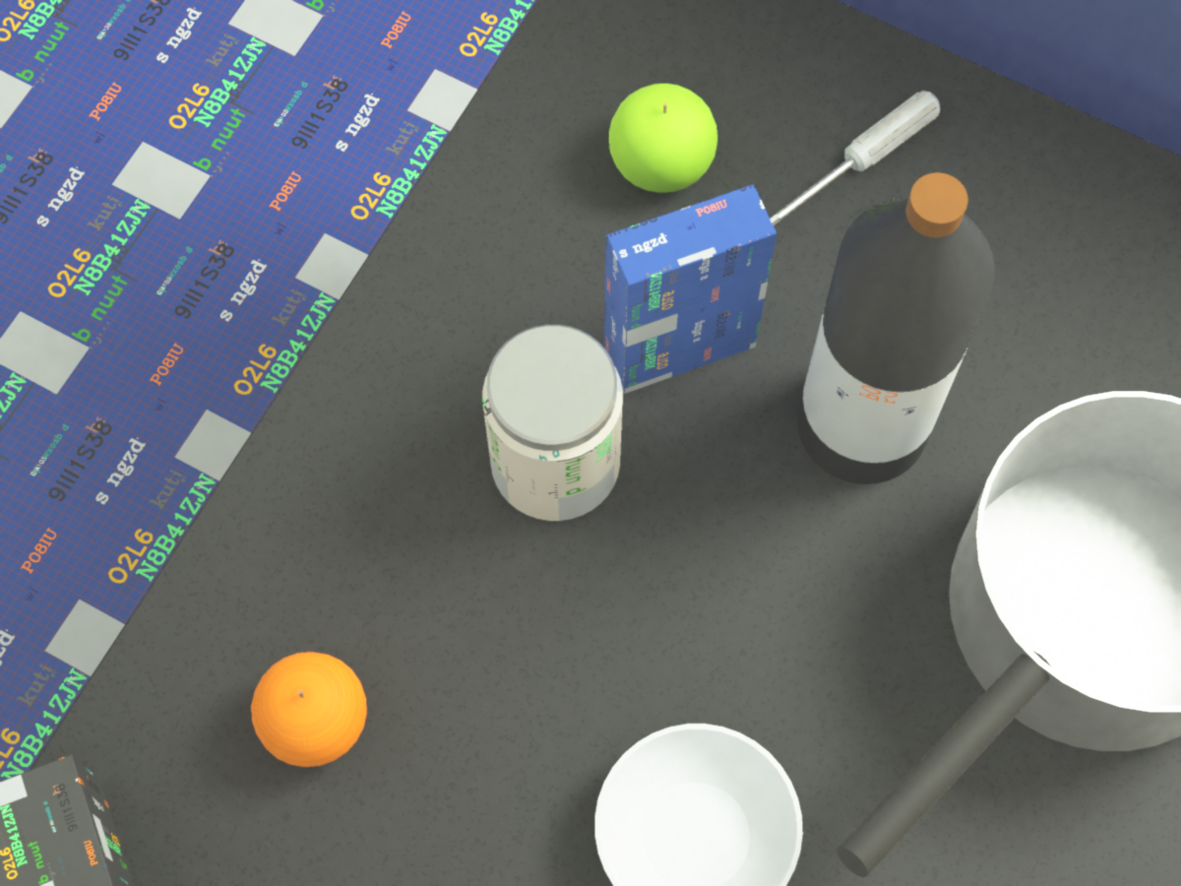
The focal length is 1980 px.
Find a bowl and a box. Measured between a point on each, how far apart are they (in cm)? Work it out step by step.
Bowl: at (698, 812), depth: about 122.6 cm
Box: at (686, 287), depth: about 121.5 cm
Difference in the image plane: about 32.4 cm
Depth difference = 122.6 - 121.5 = 1.1 cm
Distance = sqrt(difference in the image plane^2 + depth difference^2) = sqrt(32.4^2 + 1.1^2) = 32.4 cm
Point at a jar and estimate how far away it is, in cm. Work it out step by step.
Position in the image: (553, 421)
Opposite edges: (485, 422), (621, 422)
Apparent size = 621 - 485 = 136 px
True size: about 8.2 cm
Distance from the camera = focal length * true size / apparent size = 1980 * 8.2 / 136 = 119.4 cm
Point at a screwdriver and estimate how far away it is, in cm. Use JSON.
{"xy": [875, 143], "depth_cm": 138.2}
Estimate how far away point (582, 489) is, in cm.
125.1
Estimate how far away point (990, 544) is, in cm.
129.0
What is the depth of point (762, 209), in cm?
119.8
